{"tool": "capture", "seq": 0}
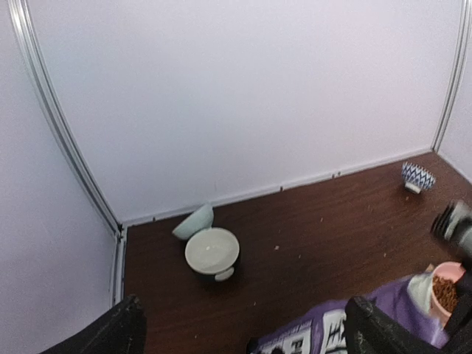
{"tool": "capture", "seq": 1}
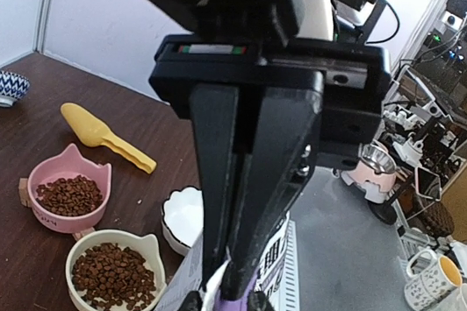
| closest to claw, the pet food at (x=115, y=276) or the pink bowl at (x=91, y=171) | the pet food |
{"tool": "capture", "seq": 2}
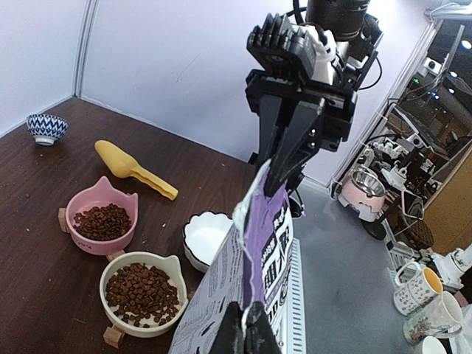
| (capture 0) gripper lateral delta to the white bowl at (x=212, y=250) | 6.5cm left |
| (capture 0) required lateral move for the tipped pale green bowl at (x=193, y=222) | left |
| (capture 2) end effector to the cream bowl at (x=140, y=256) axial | 21.0cm |
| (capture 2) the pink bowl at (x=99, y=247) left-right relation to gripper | left |
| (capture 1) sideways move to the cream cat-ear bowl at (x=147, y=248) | 10.5cm left |
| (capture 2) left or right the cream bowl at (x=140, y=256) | left |
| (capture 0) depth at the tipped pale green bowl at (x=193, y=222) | 51.3cm |
